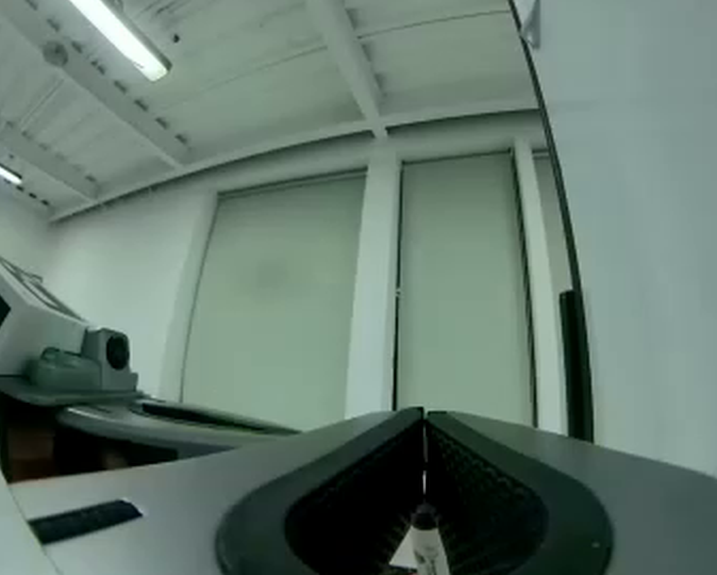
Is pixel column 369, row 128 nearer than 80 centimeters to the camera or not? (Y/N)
N.
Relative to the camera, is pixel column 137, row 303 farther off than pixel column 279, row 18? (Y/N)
Y.
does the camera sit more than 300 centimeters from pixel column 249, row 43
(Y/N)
N.
